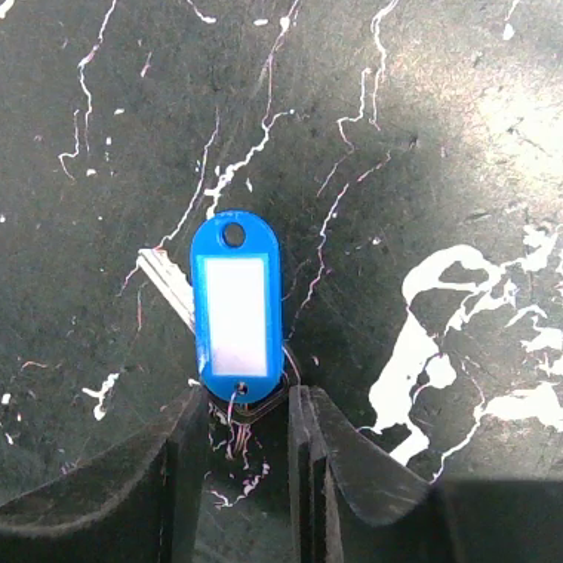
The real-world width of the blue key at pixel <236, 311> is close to 2.0 cm.
